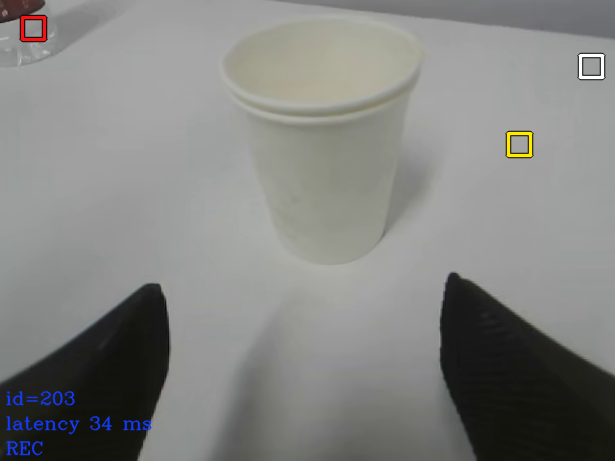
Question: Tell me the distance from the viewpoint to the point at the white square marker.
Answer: around 13.2 inches

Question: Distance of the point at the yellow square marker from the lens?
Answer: around 10.8 inches

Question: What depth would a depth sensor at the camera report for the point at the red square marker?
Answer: around 15.1 inches

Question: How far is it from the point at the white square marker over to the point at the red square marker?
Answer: around 16.9 inches

